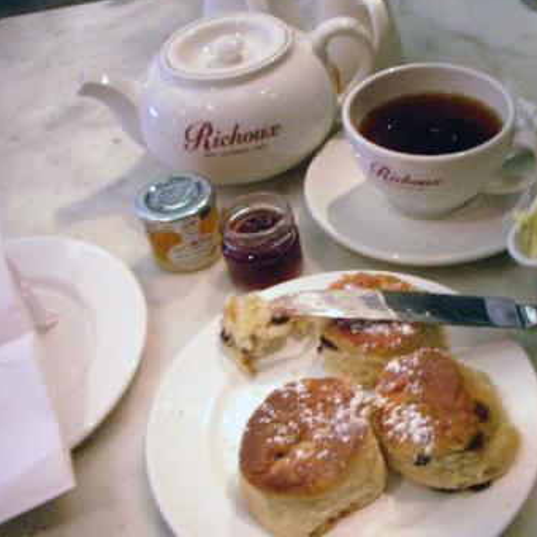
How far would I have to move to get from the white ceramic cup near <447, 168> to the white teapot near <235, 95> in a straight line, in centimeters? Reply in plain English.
The direct distance between the white ceramic cup near <447, 168> and the white teapot near <235, 95> works out to 13.9 cm.
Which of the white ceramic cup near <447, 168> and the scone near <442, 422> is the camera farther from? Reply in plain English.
Of the white ceramic cup near <447, 168> and the scone near <442, 422>, the one farther from the camera is the white ceramic cup.
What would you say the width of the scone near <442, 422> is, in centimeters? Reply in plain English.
For the scone near <442, 422>, the width is 6.1 cm.
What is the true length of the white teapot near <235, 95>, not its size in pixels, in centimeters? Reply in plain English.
The physical length of the white teapot near <235, 95> comes to roughly 17.9 cm.
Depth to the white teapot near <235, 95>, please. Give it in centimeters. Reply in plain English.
Seen from the camera, the white teapot near <235, 95> lies at a depth of 64.0 cm.
